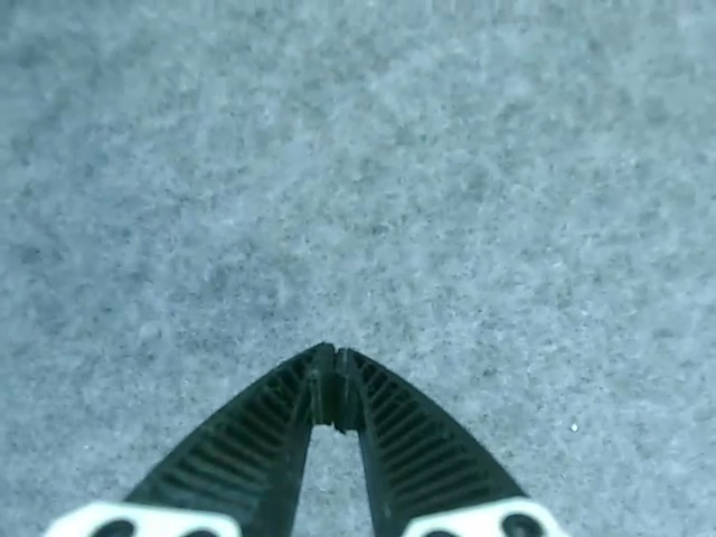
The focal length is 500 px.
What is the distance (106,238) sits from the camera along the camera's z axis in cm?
14.8

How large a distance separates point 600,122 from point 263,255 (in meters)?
0.101

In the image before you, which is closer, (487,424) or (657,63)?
(657,63)

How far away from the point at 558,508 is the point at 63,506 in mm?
161

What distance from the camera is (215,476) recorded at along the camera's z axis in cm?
8.4

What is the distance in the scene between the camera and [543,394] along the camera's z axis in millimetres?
153

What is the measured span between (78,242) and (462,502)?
0.128m

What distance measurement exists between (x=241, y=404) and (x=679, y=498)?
0.143m

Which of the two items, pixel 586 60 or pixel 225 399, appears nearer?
pixel 586 60

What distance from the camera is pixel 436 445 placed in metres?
0.094

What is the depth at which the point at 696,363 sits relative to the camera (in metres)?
0.150

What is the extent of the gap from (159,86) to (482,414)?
0.438 ft

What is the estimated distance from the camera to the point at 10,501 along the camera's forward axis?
16.5 centimetres

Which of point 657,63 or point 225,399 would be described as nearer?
point 657,63

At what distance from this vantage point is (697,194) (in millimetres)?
140

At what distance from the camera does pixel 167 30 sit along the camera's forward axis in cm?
13.6

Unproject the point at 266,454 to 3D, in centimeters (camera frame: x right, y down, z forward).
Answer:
(-1.9, 3.3, 9.1)

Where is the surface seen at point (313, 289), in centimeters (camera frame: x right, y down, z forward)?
(-1.7, 0.6, 14.8)

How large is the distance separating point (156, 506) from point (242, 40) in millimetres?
114

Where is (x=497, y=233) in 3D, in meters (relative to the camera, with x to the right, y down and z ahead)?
(0.036, -0.010, 0.144)

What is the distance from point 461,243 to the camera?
14.5 centimetres
